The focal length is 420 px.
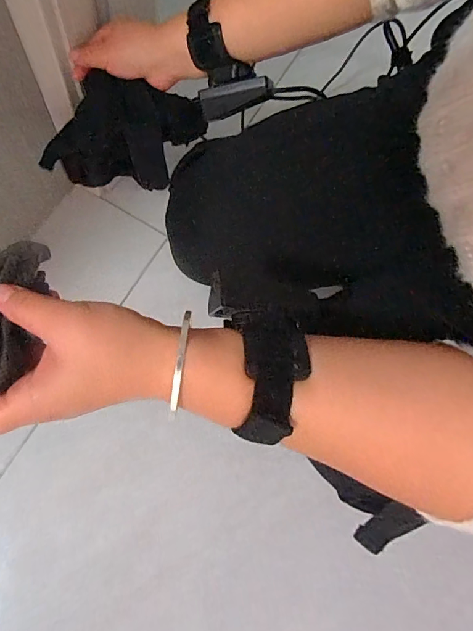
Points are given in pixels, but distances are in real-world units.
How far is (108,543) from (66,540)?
0.054m

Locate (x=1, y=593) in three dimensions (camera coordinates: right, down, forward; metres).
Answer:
(-0.298, 0.341, 0.533)

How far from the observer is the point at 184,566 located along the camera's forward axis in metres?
0.586

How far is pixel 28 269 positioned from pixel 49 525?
0.438 metres

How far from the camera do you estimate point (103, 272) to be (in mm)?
651

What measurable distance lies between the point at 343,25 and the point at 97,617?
27.67 inches

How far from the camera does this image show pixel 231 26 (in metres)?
0.334

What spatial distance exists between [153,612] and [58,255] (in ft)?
1.662

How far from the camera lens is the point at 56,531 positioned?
21.62 inches

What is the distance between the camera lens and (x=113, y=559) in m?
0.568

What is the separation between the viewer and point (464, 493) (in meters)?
0.231

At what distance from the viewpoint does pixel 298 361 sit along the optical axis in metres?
0.239

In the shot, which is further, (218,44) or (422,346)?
(218,44)

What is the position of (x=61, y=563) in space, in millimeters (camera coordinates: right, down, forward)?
(-227, 309, 548)

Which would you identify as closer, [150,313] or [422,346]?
[422,346]

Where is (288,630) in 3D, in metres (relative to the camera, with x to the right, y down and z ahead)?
(0.057, 0.384, 0.591)

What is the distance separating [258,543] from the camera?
0.597 metres

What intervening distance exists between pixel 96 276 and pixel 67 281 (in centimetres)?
4.6

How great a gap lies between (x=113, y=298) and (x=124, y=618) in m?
0.417

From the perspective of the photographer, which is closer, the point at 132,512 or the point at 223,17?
the point at 223,17

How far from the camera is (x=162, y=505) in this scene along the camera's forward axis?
23.17 inches

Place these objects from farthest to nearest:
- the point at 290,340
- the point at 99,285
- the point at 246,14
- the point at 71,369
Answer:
1. the point at 99,285
2. the point at 246,14
3. the point at 290,340
4. the point at 71,369

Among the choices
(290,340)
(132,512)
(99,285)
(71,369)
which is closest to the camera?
(71,369)
